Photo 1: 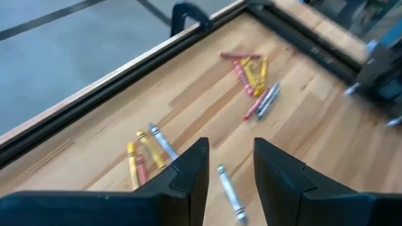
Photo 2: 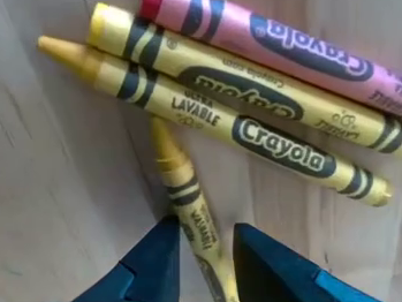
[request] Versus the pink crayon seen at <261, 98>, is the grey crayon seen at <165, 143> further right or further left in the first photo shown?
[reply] left
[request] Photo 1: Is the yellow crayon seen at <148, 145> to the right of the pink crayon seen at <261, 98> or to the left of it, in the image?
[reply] left
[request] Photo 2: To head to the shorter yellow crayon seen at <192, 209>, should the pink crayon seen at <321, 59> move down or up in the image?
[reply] down
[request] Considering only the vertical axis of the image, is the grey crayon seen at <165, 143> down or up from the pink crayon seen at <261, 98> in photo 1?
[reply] down
